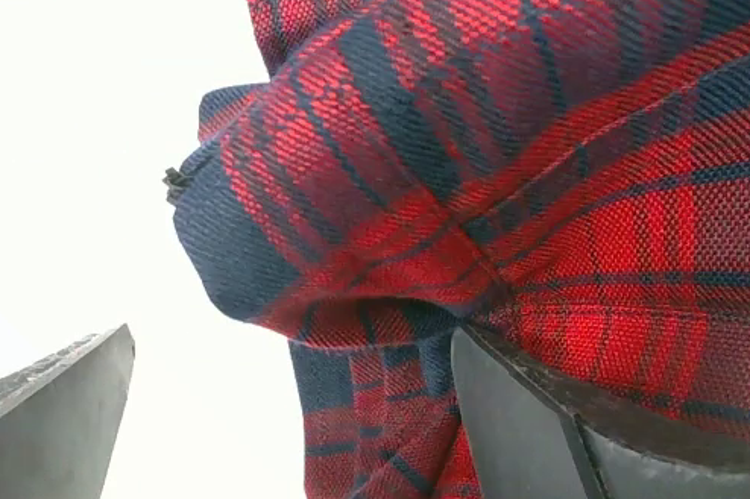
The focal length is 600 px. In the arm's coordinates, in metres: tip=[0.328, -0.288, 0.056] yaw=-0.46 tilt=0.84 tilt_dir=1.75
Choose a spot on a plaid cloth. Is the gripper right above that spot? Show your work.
Plaid cloth: pixel (582, 220)
Where the gripper would land: (367, 298)
Offset right in the image ≈ 0.064 m
Offset up in the image ≈ 0.034 m
Image right, in the arm's axes = (cos(yaw), sin(yaw)) = (cos(-0.46), sin(-0.46)) = (0.896, -0.444)
Image up, in the arm's axes = (-sin(yaw), cos(yaw)) = (0.444, 0.896)
Move = offset right × image right + offset up × image up = 0.064 × (0.896, -0.444) + 0.034 × (0.444, 0.896) = (0.072, 0.002) m
New position = tip + move = (0.328, -0.288) + (0.072, 0.002) = (0.400, -0.286) m
Distance to move = √(0.072² + 0.002²) = 0.072 m
Lined up (within 0.02 m)? 0.072 ≥ 0.02, so no
